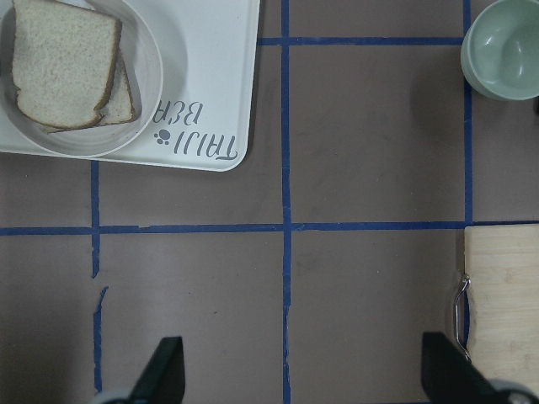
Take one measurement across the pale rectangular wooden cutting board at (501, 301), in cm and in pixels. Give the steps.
Real size ≈ 19.6 cm
Edge pixels: (501, 225), (501, 379)
Size in the image = 379 - 225 = 154 px
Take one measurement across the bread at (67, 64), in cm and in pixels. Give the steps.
Real size ≈ 12.1 cm
Edge pixels: (12, 64), (115, 65)
Size in the image = √((115 - 12)² + (65 - 64)²) = 103 px
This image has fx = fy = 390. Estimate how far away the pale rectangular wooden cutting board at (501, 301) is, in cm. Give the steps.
Depth = focal length × real size / size in the image = 390 × 19.6 / 154 = 49.6 cm
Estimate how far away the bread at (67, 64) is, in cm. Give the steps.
Depth = focal length × real size / size in the image = 390 × 12.1 / 103 = 45.8 cm
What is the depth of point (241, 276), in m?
0.502
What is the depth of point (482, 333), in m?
0.495
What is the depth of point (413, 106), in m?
0.500
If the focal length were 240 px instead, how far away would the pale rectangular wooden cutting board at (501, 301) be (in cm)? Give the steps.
Depth = focal length × real size / size in the image = 240 × 19.6 / 154 = 30.5 cm
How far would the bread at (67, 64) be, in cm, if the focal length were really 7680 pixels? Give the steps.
Depth = focal length × real size / size in the image = 7680 × 12.1 / 103 = 902.2 cm
